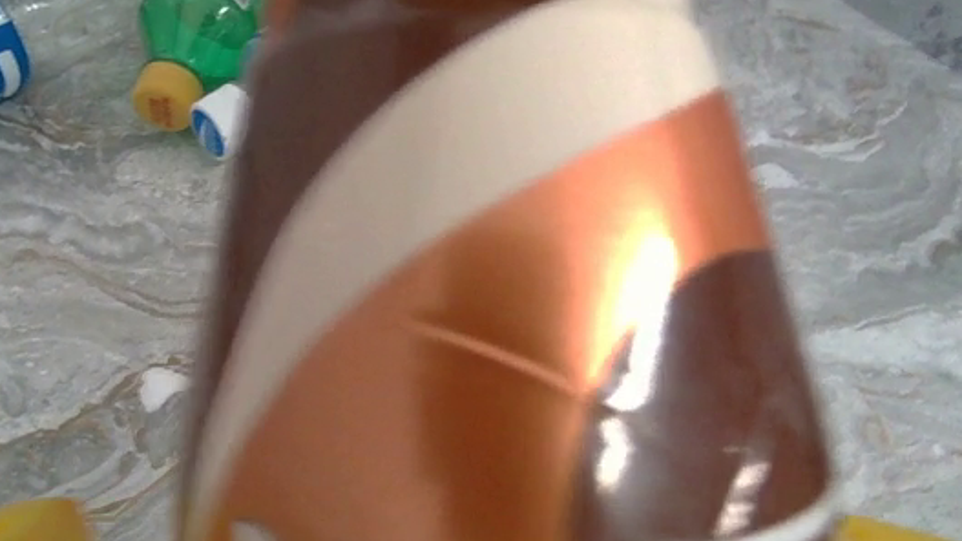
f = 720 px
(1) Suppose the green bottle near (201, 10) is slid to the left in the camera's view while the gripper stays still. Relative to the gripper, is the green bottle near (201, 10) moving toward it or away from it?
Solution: away from it
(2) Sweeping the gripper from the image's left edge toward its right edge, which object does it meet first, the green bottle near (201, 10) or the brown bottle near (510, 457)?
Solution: the green bottle
